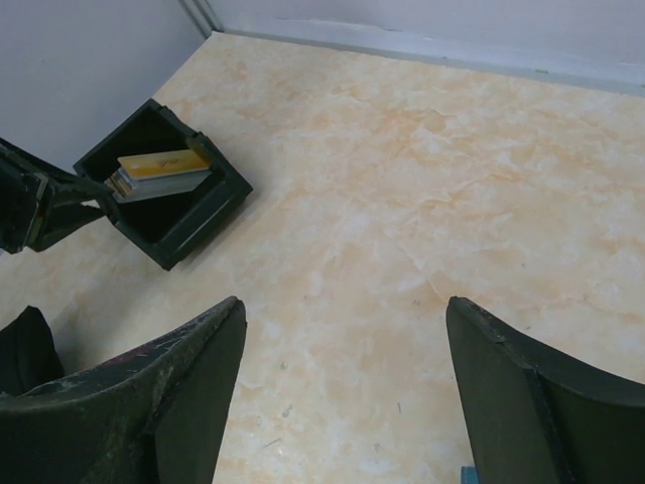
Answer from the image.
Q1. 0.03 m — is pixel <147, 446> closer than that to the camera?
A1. No.

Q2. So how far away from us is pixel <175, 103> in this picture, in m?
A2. About 0.663 m.

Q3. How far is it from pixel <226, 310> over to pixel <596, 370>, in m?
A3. About 0.096 m.

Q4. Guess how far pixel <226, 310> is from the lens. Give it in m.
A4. About 0.131 m.

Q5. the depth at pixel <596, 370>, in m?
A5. About 0.081 m.

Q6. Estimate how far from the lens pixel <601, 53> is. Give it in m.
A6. About 0.397 m.

